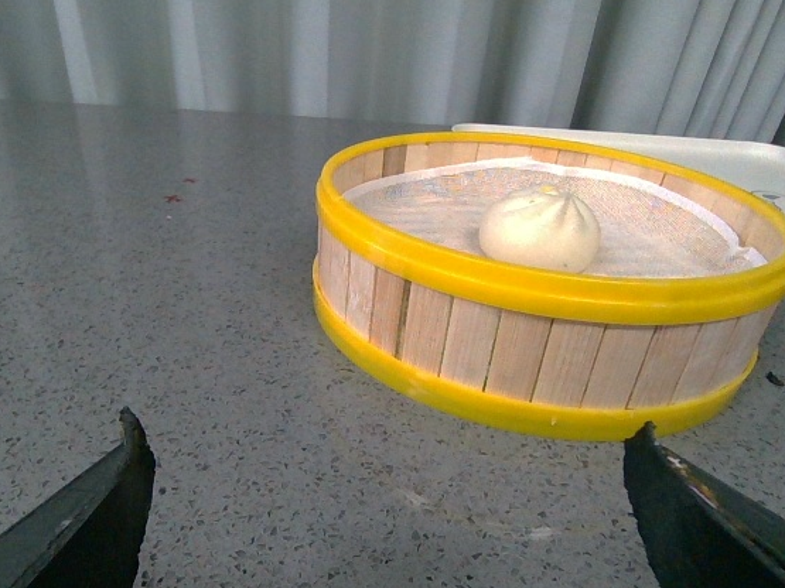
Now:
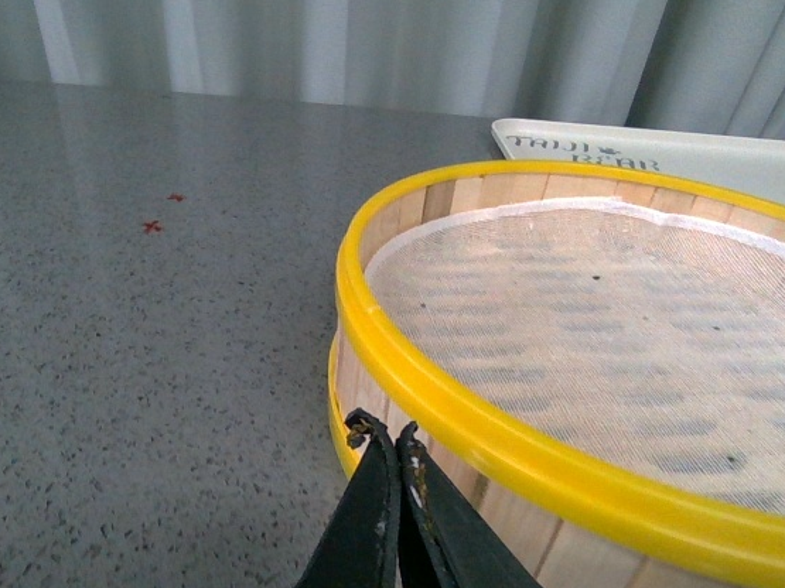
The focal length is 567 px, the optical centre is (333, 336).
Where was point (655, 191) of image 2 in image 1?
[558, 153]
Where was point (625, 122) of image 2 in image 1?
[565, 127]
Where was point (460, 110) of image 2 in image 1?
[427, 121]
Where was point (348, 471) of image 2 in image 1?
[327, 327]
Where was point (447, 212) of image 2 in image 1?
[401, 171]
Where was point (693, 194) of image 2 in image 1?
[585, 153]
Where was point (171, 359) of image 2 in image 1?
[197, 274]
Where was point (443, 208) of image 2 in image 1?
[398, 167]
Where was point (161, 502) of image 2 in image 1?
[198, 345]
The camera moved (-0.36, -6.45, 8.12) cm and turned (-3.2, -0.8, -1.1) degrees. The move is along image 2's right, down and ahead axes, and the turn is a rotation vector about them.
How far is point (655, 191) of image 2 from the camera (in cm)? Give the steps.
Match in image 1: (558, 153)
Lens distortion: small
Without the rotation = (558, 153) rotated by (3.2, 0.8, 1.1) degrees = (576, 121)
Shift in x = 576 - 655 = -79 px
Pixels from centre = 576 - 333 = 243 px
Depth = (focal length * move right - pixels from centre * move ahead) / shift = (567 * (-0.36) - 243 * 8.12) / (-79) = (-204.12 - 1973.16) / (-79) = -2177.28 / (-79) = 27.6 cm
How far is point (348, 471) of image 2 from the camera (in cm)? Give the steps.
Match in image 1: (327, 327)
Lens distortion: small
Without the rotation = (327, 327) rotated by (3.2, 0.8, 1.1) degrees = (335, 295)
Shift in y = 295 - 471 = -176 px
Pixels from centre = 295 - 336 = -41 px
Depth = (focal length * move down - pixels from centre * move ahead) / shift = (567 * (-6.45) - (-41) * 8.12) / (-176) = (-3657.15 - (-332.92)) / (-176) = -3324.23 / (-176) = 18.9 cm
